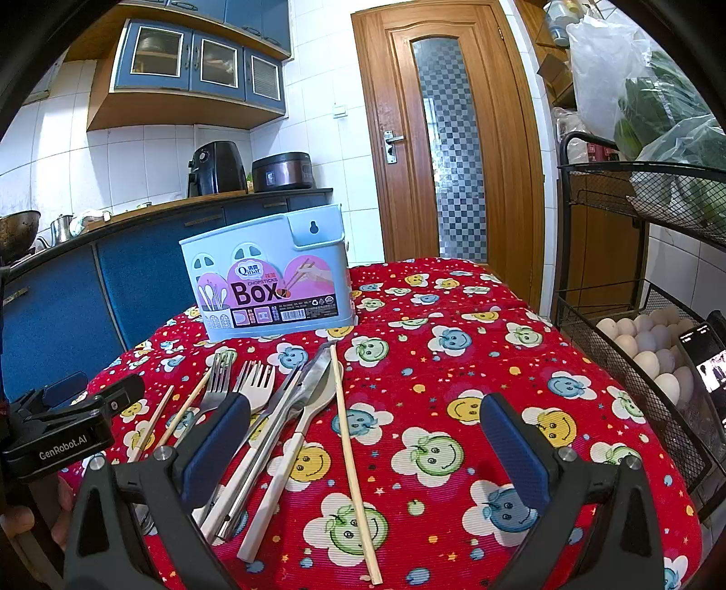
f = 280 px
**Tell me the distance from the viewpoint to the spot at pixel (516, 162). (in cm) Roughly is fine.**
around 106 centimeters

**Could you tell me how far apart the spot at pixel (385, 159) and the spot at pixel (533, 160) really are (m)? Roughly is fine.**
around 0.76 meters

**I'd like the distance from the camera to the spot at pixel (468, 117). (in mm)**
around 1042 millimeters

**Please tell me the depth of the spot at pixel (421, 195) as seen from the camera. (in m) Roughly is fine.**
around 1.29 meters

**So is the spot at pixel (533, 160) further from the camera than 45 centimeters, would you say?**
yes

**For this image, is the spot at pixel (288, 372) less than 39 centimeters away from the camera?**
yes

